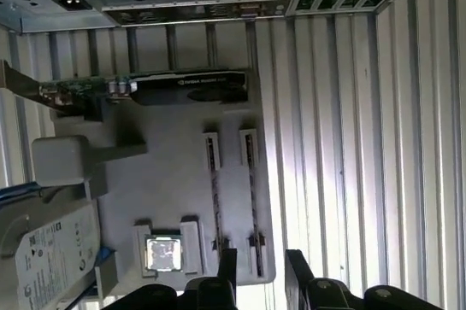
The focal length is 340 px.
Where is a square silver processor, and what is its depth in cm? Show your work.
Position in the image: (162, 254)
Edge pixels: (145, 253), (180, 253)
Size in pixels = 180 - 145 = 35 px
Real size ≈ 3.4 cm
Distance = focal length * real size / size in pixels = 340 * 3.4 / 35 = 33.0 cm
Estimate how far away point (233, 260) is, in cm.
14.4
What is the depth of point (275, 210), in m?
0.342
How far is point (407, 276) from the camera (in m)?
0.348
